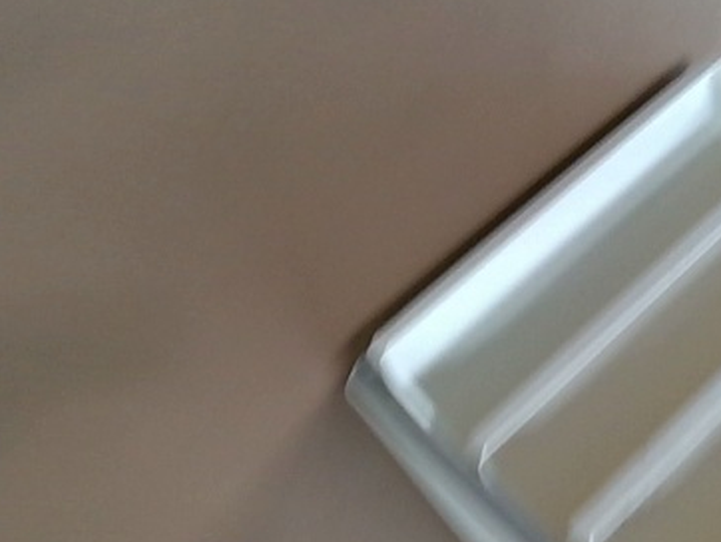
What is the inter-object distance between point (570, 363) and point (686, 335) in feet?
0.180

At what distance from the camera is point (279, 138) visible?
32.2cm

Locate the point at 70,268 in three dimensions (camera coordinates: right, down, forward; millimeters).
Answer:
(-106, 0, 298)

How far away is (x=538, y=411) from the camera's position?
33.0cm

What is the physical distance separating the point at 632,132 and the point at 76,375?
0.287m

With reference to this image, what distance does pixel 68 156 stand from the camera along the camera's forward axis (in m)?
0.284

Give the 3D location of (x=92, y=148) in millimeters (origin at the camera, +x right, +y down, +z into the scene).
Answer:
(-92, -42, 286)

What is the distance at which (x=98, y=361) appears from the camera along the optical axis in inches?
12.53

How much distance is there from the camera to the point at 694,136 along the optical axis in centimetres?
41.2

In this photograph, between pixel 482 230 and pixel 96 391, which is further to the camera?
pixel 482 230

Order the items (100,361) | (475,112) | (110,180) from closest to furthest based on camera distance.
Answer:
(110,180), (100,361), (475,112)

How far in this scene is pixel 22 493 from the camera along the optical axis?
323 mm

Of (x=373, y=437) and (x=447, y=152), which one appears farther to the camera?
(x=373, y=437)

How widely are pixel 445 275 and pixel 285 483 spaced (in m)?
0.135

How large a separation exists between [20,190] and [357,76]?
0.135 meters

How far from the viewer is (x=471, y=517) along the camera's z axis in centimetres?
30.7

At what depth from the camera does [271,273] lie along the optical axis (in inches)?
13.54

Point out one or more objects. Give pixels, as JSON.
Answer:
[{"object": "stacked drawer fronts", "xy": [686, 399]}]
